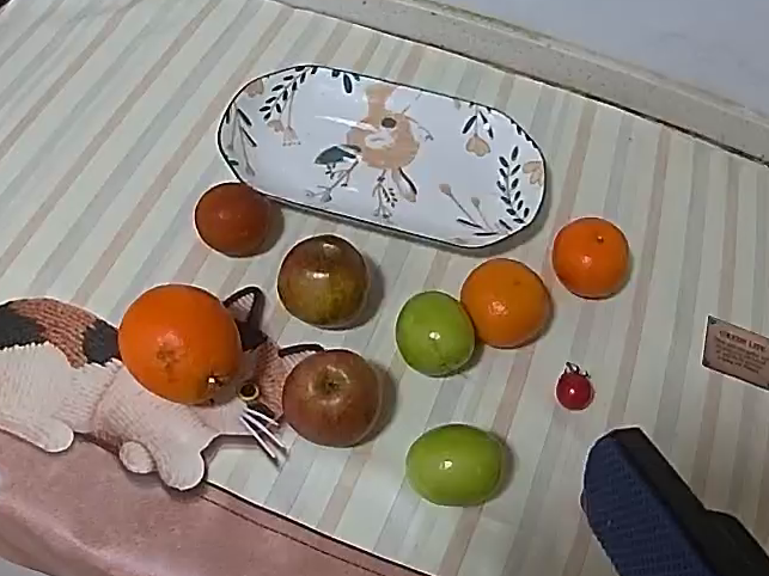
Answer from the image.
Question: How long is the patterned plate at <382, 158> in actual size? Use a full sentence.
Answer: Taking its longest dimension, the patterned plate at <382, 158> measures about 28.5 centimetres.

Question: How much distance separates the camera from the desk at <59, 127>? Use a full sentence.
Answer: Looking through the camera, the desk at <59, 127> is about 66.5 centimetres away.

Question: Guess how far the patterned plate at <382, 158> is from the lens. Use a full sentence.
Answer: In this image, the depth of the patterned plate at <382, 158> is roughly 62.6 centimetres.

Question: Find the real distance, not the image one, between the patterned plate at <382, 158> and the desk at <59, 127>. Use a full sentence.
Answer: The estimated distance from the desk at <59, 127> to the patterned plate at <382, 158> is 30.0 centimetres.

